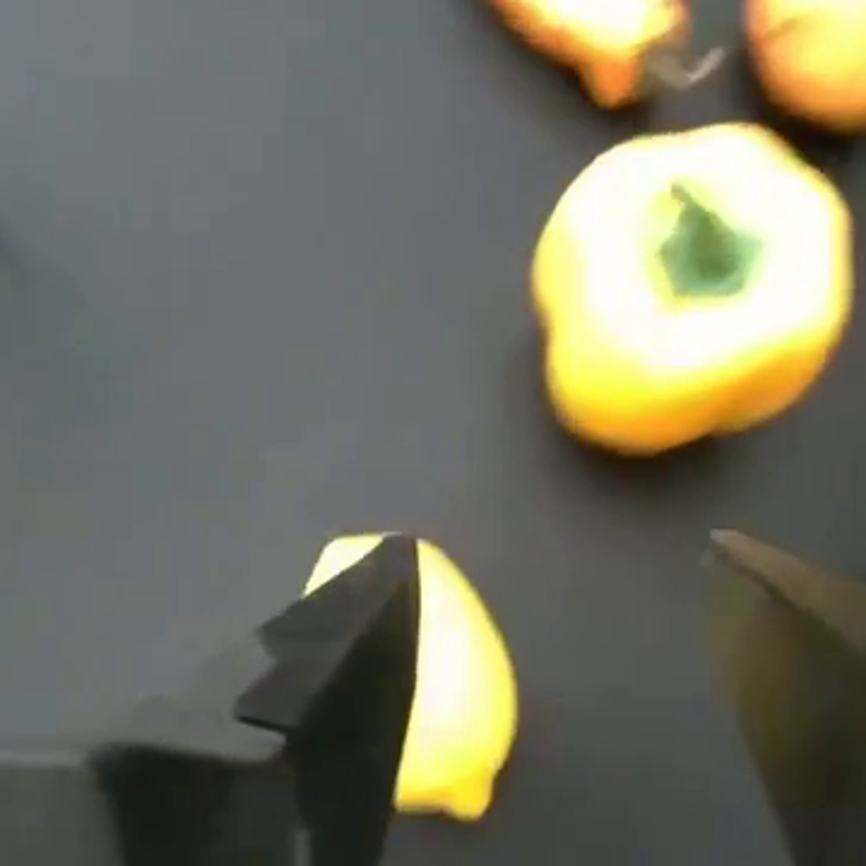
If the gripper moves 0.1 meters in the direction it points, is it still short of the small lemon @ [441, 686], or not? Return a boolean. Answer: false
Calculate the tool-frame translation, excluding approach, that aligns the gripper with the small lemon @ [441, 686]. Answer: 0.8 inches left, 2.1 inches down
